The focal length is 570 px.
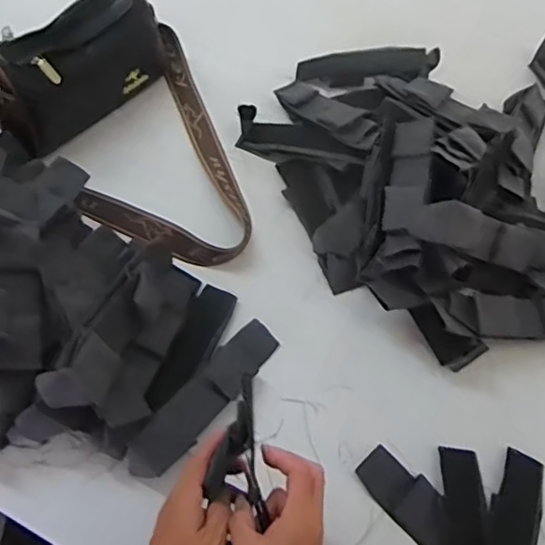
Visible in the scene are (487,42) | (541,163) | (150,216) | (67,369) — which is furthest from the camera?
(487,42)

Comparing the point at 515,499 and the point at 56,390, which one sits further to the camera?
the point at 515,499

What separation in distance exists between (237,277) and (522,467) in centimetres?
37.2

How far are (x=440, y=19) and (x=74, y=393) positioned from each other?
3.008 feet

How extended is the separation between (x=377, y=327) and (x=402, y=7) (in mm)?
693

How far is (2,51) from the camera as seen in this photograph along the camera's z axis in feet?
2.13

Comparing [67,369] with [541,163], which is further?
[541,163]

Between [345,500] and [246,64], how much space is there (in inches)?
29.10

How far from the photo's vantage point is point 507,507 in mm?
558

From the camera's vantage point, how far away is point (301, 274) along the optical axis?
69.4 centimetres

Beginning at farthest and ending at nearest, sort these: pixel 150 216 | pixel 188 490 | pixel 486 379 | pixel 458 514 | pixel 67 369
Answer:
pixel 150 216 → pixel 486 379 → pixel 458 514 → pixel 67 369 → pixel 188 490

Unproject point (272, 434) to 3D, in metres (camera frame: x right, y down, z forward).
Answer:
(0.000, 0.172, 0.603)

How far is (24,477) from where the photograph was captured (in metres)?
0.59

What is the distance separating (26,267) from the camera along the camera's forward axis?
1.838 ft

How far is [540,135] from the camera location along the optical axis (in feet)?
2.69

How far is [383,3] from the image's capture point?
41.98 inches

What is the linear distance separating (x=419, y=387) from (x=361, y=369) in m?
0.07

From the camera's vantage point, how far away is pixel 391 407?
2.014ft

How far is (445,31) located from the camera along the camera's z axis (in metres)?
1.01

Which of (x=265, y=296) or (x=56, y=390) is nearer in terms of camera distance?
(x=56, y=390)

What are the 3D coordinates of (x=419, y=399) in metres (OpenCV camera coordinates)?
(0.161, 0.139, 0.620)

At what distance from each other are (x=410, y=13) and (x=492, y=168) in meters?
0.50

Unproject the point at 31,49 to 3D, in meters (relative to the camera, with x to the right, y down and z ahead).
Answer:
(-0.282, -0.261, 0.663)
